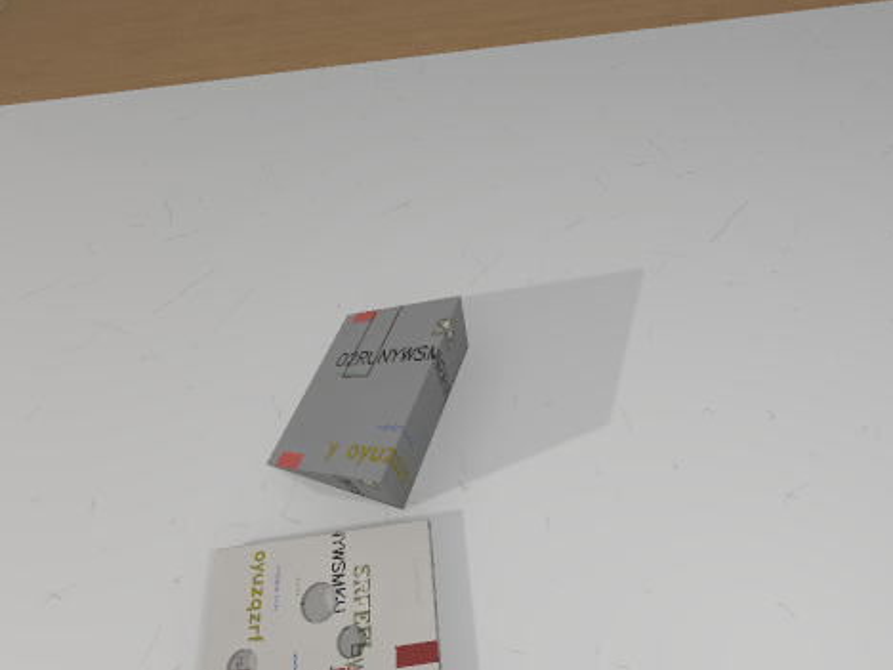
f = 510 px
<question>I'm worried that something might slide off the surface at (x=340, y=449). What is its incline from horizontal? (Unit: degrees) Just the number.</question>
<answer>32</answer>
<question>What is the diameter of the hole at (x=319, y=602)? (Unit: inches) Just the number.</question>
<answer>0.7</answer>
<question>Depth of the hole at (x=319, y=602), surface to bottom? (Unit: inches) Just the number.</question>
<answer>0.2</answer>
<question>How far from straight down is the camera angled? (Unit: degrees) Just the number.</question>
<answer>33</answer>
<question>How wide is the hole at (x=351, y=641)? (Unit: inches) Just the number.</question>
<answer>0.5</answer>
